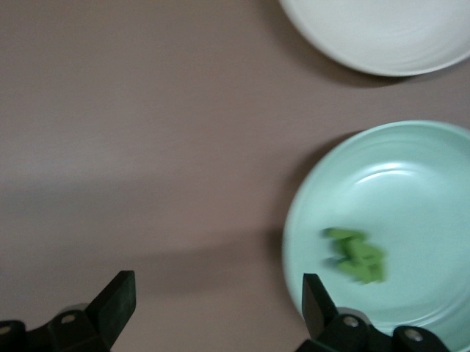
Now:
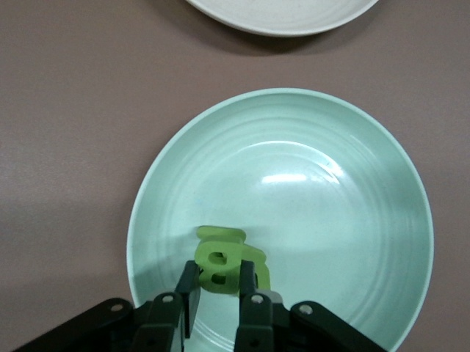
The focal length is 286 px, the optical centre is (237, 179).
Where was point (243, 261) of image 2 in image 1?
moved
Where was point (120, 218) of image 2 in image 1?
[243, 231]
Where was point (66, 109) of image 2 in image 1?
[200, 148]
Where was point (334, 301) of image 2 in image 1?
[415, 296]
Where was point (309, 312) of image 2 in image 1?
on the gripper
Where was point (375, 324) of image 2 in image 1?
[454, 316]
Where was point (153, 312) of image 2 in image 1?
on the gripper
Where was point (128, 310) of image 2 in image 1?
on the gripper
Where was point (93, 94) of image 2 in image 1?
[219, 135]
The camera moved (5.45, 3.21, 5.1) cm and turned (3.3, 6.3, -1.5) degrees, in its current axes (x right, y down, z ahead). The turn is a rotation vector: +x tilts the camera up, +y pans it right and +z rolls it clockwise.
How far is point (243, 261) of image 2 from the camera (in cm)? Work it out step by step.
In image 1: it moved, so can't triangulate
Depth ~ 15.9 cm
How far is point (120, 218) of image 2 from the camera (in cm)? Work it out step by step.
In image 1: (243, 231)
Lens distortion: small
Without the rotation = (243, 231) rotated by (-3.3, -6.3, 1.5) degrees = (210, 248)
Parallax in x = 210 - 120 = 90 px
Pixels from centre = 210 - 237 = -27 px
Depth = (focal length * move right - pixels from centre * move ahead) / parallax = (286 * 5.45 - (-27) * 5.1) / 90 = (1558.7 - (-137.7)) / 90 = 1696.4 / 90 = 18.8 cm
